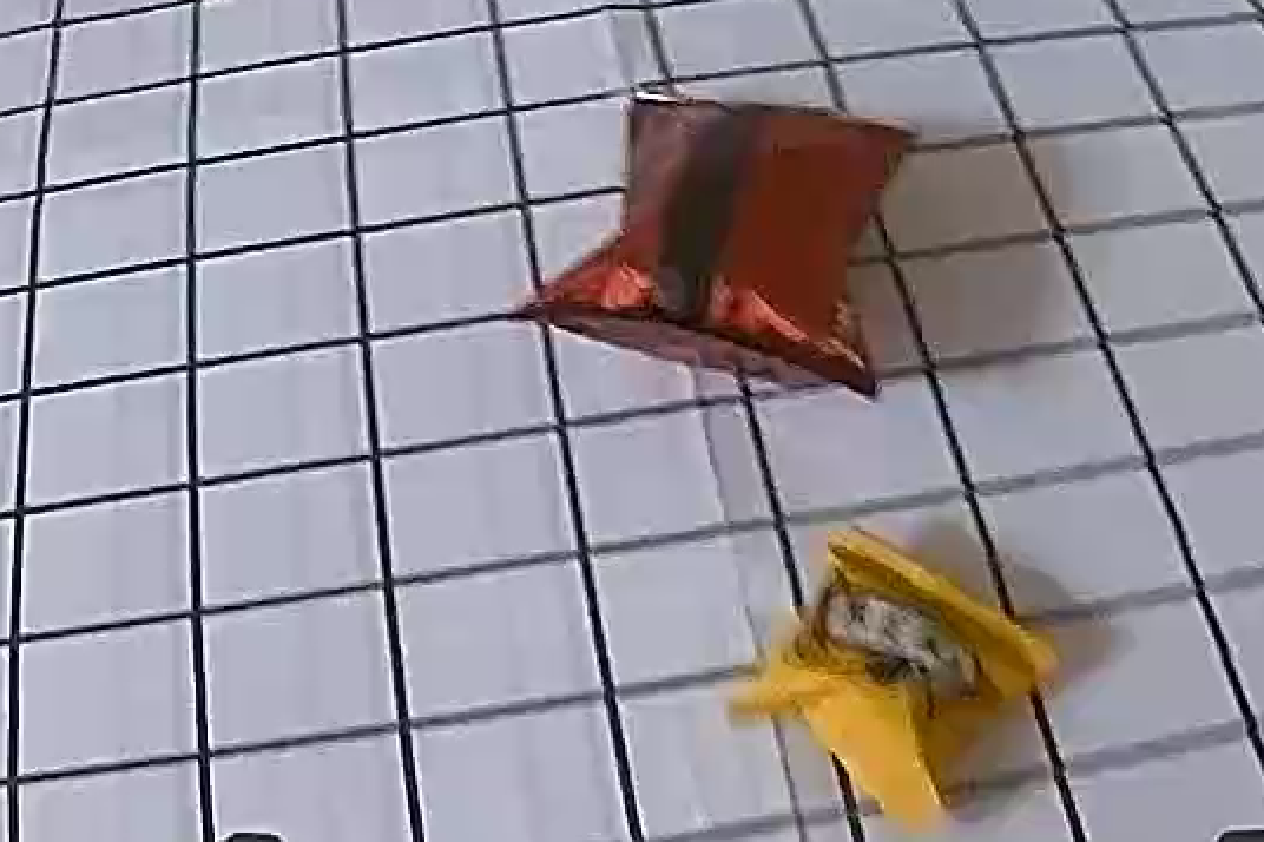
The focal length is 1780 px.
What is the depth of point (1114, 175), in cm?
49.0
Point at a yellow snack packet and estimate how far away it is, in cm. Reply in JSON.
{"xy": [892, 678], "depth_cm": 37.1}
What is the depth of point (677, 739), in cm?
39.1
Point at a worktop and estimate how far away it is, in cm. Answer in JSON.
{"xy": [67, 286], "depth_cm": 46.6}
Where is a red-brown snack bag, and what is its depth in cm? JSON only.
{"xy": [727, 262], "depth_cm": 41.4}
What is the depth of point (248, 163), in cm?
49.4
